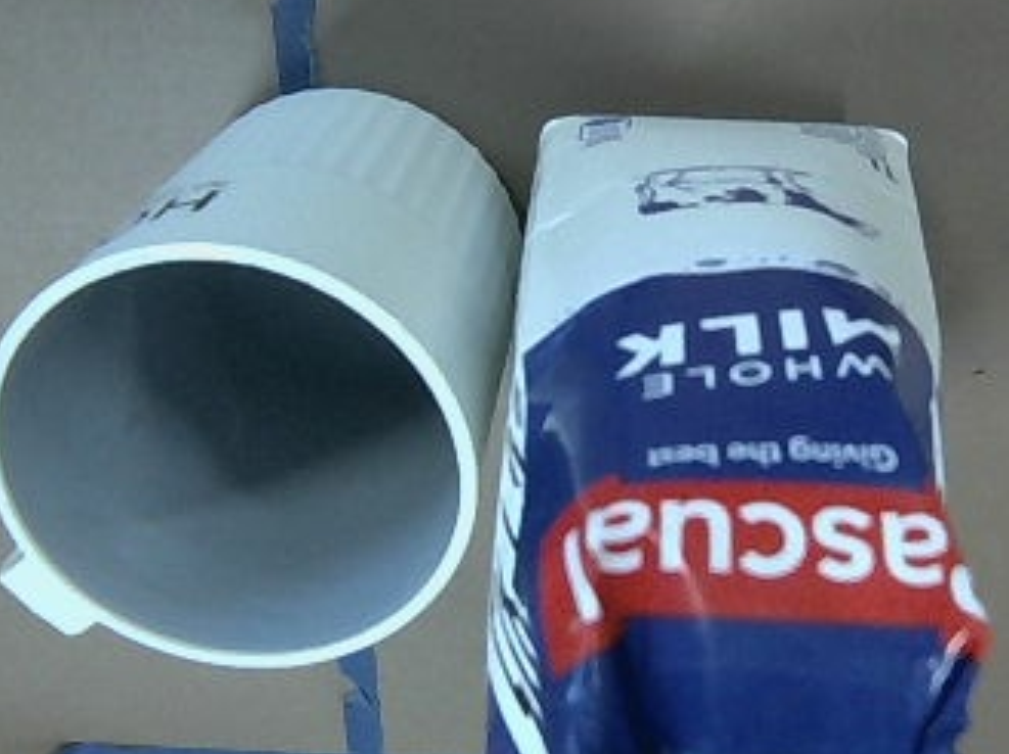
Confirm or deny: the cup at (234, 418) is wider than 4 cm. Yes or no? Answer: Yes.
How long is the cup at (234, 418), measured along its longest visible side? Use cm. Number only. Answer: 11.5
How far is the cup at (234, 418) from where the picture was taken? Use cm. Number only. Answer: 31.4
